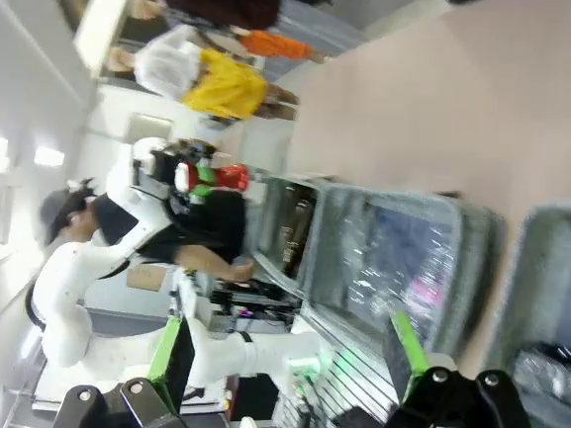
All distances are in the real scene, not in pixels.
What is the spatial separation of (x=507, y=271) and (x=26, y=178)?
13.176 feet

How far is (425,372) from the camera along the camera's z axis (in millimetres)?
98

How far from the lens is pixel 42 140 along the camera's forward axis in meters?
3.363

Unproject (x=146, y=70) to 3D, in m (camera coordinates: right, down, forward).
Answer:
(-0.921, -0.970, 2.148)

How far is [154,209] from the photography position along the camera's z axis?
752 millimetres

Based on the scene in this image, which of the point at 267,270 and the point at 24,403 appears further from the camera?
the point at 24,403

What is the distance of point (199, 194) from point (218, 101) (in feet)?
6.417

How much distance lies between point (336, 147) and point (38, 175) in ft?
12.925

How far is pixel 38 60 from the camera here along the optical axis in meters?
2.633

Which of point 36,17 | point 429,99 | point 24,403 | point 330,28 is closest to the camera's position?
point 429,99

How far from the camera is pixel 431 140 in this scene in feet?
1.720

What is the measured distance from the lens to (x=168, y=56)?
2212mm

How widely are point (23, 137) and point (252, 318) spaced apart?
2.767m

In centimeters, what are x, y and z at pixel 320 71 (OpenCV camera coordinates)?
(9.9, -40.4, 95.7)

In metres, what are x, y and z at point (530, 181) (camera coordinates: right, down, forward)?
(0.290, -0.041, 0.354)

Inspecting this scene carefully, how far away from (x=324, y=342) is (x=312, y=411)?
198mm

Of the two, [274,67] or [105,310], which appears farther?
[105,310]

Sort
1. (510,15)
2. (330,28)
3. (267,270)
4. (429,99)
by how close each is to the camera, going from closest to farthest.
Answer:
(510,15)
(429,99)
(267,270)
(330,28)

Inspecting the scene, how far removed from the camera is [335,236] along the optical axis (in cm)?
61.8

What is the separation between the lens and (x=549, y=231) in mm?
297

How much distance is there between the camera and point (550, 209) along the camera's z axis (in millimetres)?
253

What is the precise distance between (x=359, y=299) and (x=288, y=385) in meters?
0.463

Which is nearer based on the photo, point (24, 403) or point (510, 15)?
point (510, 15)
